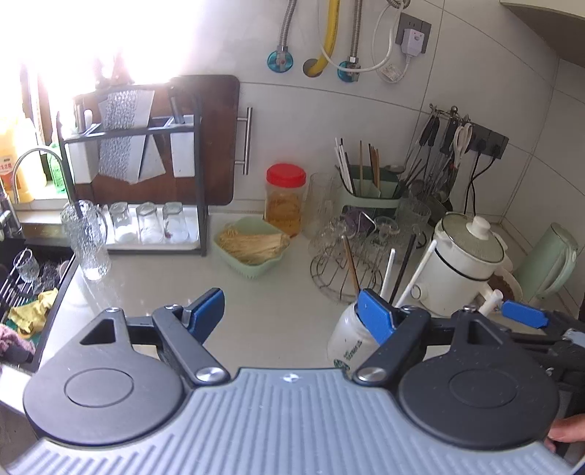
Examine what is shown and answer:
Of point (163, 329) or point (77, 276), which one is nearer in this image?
point (163, 329)

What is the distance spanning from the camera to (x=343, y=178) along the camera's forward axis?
0.65 metres

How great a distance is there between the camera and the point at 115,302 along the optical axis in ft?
1.50

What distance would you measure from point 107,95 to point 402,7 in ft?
1.90

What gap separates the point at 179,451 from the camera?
0.108 feet

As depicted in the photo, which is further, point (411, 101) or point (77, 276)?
point (411, 101)

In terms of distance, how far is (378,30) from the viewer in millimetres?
488

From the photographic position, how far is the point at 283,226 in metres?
0.67

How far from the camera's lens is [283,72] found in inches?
21.20

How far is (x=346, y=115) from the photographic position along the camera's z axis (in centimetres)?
62.2

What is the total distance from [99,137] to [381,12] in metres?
0.62

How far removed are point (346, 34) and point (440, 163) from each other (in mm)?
405

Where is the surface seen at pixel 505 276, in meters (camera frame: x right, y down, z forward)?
(0.598, 0.128, 0.586)

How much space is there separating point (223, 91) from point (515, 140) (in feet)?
3.23

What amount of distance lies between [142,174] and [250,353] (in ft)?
1.31

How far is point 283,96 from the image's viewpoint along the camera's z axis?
1.885ft

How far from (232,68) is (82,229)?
18.27 inches

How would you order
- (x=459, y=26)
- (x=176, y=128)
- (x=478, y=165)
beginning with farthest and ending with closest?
(x=478, y=165) → (x=459, y=26) → (x=176, y=128)

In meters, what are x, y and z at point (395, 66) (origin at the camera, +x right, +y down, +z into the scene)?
(0.250, -0.399, 0.545)

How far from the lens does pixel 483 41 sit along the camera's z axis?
1.620ft

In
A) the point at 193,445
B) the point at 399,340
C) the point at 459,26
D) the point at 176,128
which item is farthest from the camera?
the point at 459,26

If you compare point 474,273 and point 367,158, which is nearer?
point 474,273

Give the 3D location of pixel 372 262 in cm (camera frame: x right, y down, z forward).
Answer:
(18.6, 7.4, 61.5)
